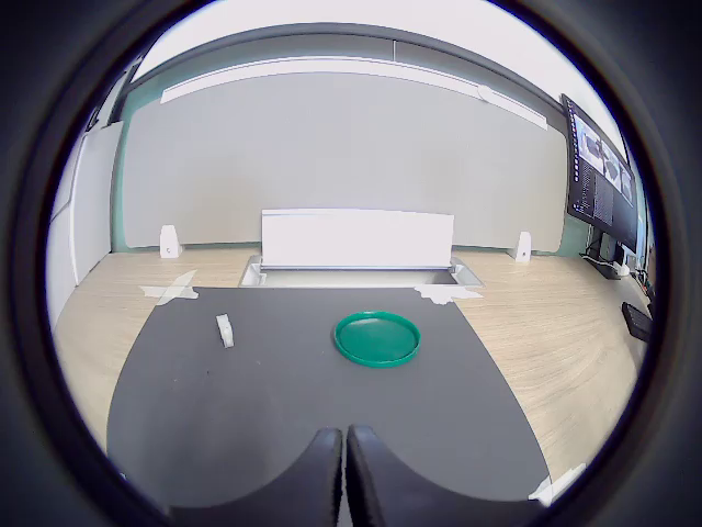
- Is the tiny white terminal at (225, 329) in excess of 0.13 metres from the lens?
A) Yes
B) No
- A) Yes
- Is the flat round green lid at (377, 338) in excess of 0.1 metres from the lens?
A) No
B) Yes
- B) Yes
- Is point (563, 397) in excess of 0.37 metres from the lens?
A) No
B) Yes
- A) No
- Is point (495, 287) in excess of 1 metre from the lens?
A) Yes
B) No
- B) No
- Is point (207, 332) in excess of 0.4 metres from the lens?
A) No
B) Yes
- A) No
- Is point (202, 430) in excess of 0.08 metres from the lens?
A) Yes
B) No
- A) Yes
